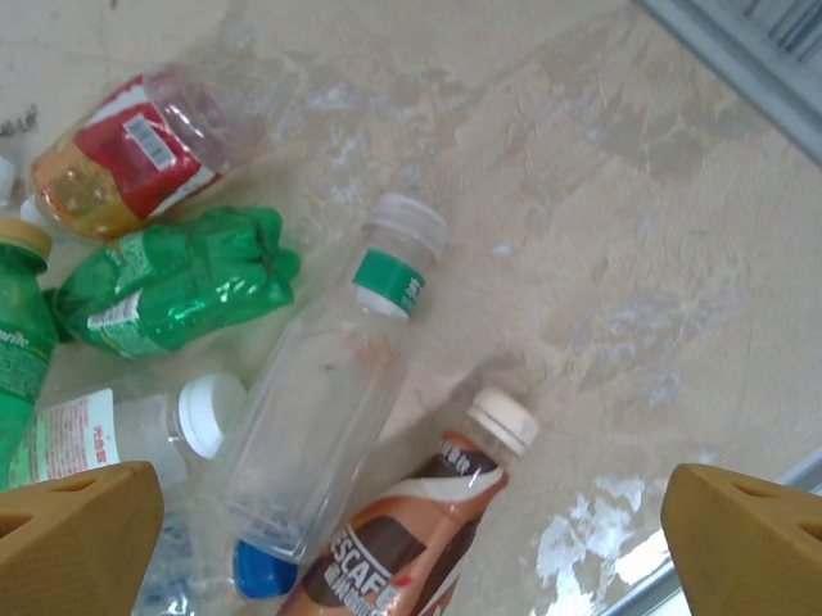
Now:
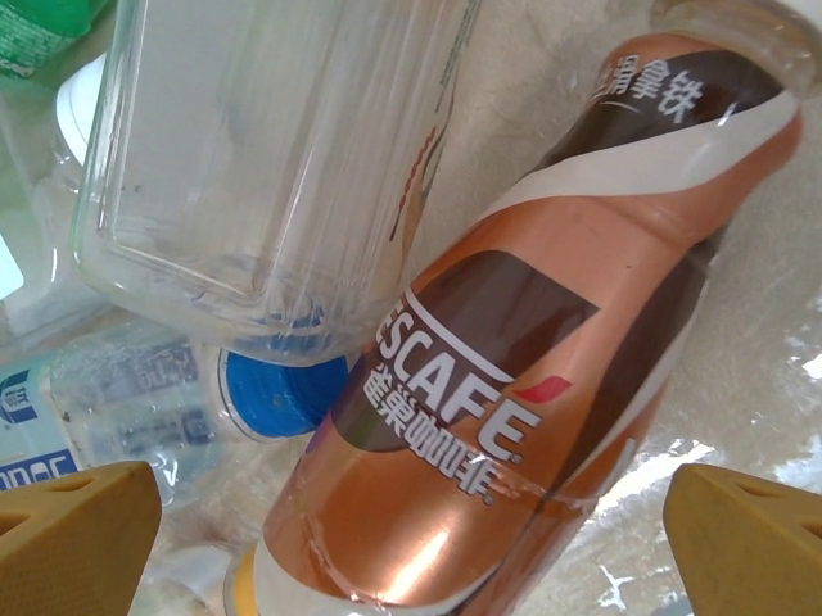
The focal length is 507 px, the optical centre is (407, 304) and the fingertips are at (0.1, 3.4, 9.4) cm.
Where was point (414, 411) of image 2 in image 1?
[349, 588]
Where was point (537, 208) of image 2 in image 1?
[407, 500]
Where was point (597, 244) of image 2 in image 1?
[429, 520]
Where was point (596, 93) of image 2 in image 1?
[436, 448]
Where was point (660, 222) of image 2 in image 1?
[453, 513]
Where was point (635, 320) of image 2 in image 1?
[441, 553]
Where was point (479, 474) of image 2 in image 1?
out of view
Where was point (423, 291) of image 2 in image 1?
[357, 529]
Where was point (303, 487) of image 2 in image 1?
out of view
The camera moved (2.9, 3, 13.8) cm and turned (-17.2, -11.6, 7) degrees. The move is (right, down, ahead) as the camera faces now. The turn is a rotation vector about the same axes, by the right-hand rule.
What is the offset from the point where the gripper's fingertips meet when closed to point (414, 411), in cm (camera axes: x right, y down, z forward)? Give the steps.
Same point in image 1: (349, 588)
Lens distortion: small
With the camera's turn undone = (349, 588) rotated by (17.2, 11.6, -7) degrees = (476, 411)
Parallax in x = 476 - 414 = 62 px
Pixels from centre = 476 - 407 = 69 px
Depth = (focal length * move right - pixels from centre * move ahead) / parallax = (507 * 2.9 - 69 * 13.8) / 62 = (1470.3 - 952.2) / 62 = 518.1 / 62 = 8.4 cm
Right of the camera = (x - centre x) * depth / focal length = (414 - 407) * 8.4 / 507 = 0.1 cm
Down from the camera = (y - centre y) * depth / focal length = (411 - 304) * 8.4 / 507 = 1.8 cm
Offset = (right, down, depth) - fingertips = (0.1, 1.8, 8.4) - (0.1, 3.4, 9.4) = (0.0, -1.6, -1.0) cm
Between the fingers? no
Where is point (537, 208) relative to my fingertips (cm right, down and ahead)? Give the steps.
Same point in image 1: (407, 500)
Lens distortion: small
With the camera's turn undone = (407, 500) rotated by (17.2, 11.6, -7) degrees = (522, 334)
Parallax in y = 334 - 208 = 126 px
Pixels from centre = 334 - 304 = 30 px
Depth = (focal length * move down - pixels from centre * move ahead) / parallax = (507 * 3 - 30 * 13.8) / 126 = (1521 - 414) / 126 = 1107 / 126 = 8.8 cm
Right of the camera = (x - centre x) * depth / focal length = (537 - 407) * 8.8 / 507 = 2.3 cm
Down from the camera = (y - centre y) * depth / focal length = (208 - 304) * 8.8 / 507 = -1.7 cm
Offset = (right, down, depth) - fingertips = (2.3, -1.7, 8.8) - (0.1, 3.4, 9.4) = (2.2, -5.1, -0.6) cm
Between the fingers? no
